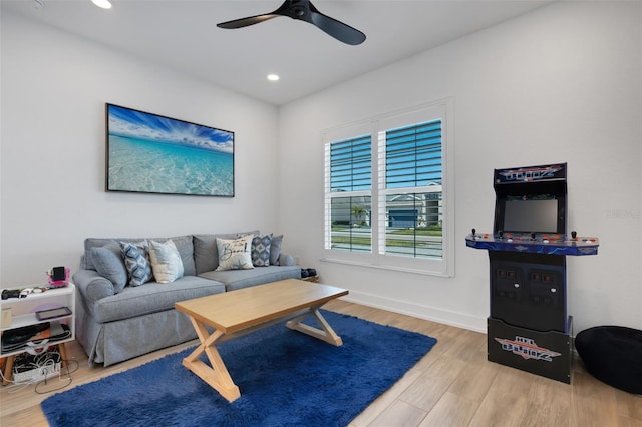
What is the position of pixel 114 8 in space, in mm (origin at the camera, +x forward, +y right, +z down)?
(2506, -1737, -1728)

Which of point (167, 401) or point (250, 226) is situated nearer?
point (167, 401)

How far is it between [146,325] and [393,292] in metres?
2.48

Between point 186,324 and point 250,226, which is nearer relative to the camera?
point 186,324

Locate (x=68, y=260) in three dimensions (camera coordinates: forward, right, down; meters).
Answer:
(2.80, -2.38, 0.44)

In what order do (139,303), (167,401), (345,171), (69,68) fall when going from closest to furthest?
1. (167,401)
2. (139,303)
3. (69,68)
4. (345,171)

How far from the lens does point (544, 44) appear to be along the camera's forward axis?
2.50m

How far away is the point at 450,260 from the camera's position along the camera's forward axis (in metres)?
3.00

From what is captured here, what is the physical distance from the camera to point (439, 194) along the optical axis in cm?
310

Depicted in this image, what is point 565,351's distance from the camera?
1950 mm

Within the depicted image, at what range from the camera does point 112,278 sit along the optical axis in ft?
7.91

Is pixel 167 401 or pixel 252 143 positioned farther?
pixel 252 143

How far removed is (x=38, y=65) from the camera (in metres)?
2.67

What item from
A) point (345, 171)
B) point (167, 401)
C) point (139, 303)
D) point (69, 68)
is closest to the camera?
point (167, 401)

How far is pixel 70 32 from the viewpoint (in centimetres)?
282

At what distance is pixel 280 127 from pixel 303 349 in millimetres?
3427

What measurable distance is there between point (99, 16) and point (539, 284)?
414cm

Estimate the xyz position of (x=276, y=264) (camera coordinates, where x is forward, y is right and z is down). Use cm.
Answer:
(380, -57, 65)

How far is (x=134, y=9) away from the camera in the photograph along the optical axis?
252cm

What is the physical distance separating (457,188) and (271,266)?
2.30m

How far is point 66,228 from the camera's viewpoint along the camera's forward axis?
9.16 feet

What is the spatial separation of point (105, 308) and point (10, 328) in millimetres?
520

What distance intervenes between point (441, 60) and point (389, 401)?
311cm
